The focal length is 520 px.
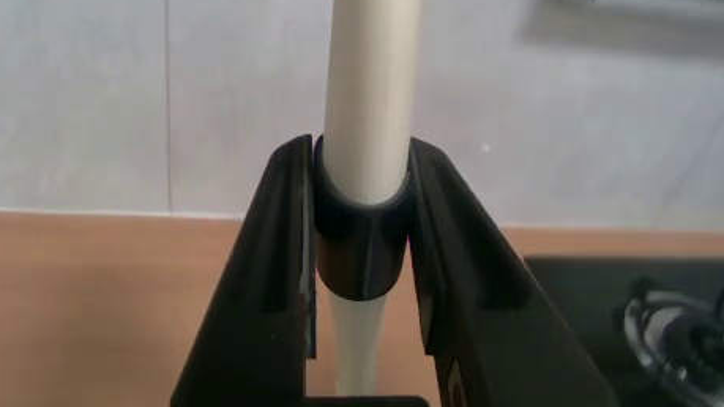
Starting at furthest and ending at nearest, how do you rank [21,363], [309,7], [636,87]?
[636,87], [309,7], [21,363]

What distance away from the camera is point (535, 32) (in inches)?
25.96

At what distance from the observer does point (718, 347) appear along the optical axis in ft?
2.294

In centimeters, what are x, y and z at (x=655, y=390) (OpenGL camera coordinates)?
(33.9, -21.7, -63.3)

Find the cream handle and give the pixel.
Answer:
(373, 32)

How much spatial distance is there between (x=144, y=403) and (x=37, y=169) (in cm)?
37.0

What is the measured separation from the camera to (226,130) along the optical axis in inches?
25.99

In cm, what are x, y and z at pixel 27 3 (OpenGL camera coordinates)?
(-36.1, 21.5, -51.1)

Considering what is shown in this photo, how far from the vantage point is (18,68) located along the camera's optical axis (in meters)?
0.552

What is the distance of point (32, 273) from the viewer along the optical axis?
0.542m

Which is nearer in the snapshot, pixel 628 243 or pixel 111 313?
pixel 111 313

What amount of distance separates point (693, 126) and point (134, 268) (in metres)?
0.837

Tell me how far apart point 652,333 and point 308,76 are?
0.551 meters

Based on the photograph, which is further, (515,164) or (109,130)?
(515,164)

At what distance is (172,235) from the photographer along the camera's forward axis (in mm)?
644

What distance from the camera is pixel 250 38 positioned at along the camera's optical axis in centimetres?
58.8

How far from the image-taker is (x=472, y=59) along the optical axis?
26.22 inches

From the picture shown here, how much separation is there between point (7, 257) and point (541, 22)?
2.289 feet
